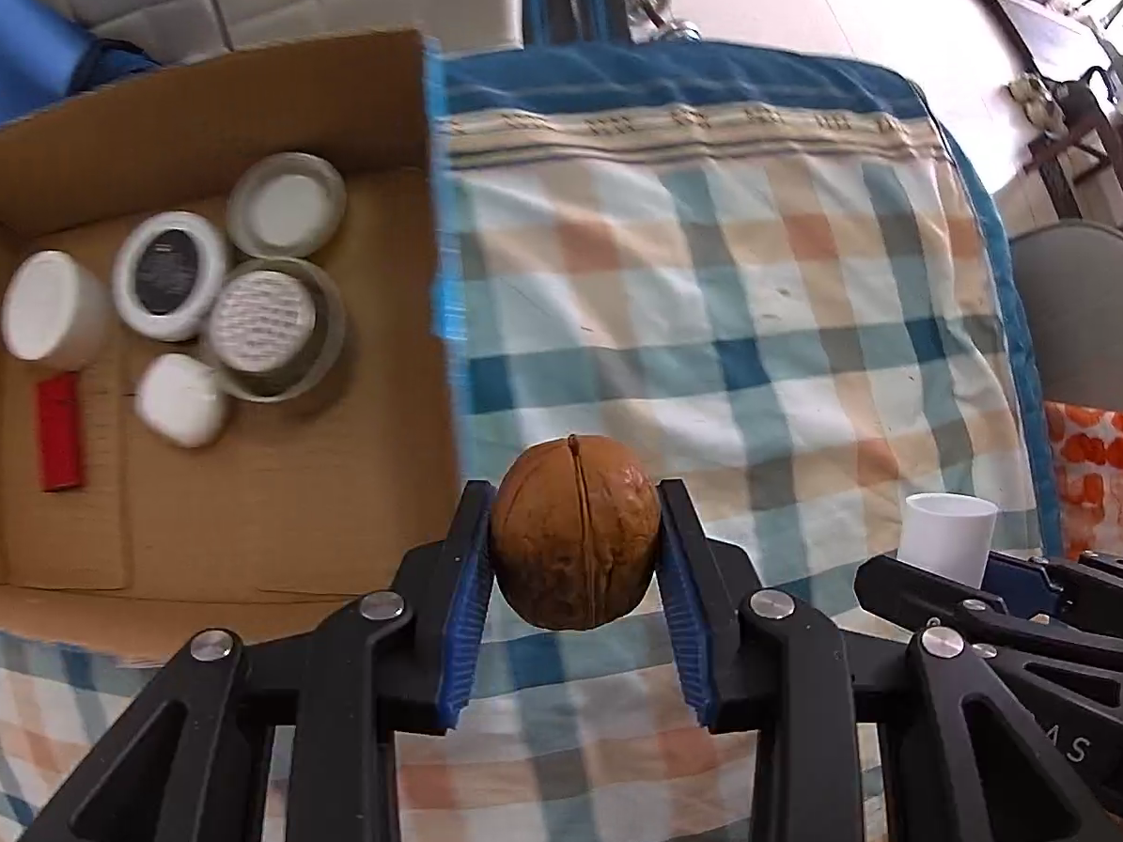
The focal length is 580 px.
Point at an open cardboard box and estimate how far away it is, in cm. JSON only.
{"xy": [417, 233], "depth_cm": 29.1}
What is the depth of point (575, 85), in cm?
32.5
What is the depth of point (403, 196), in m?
0.295
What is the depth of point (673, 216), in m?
0.315
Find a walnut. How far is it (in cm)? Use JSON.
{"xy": [574, 534], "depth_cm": 9.5}
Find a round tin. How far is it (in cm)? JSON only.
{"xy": [286, 205], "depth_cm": 26.1}
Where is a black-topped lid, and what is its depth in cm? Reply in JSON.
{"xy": [170, 273], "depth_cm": 24.5}
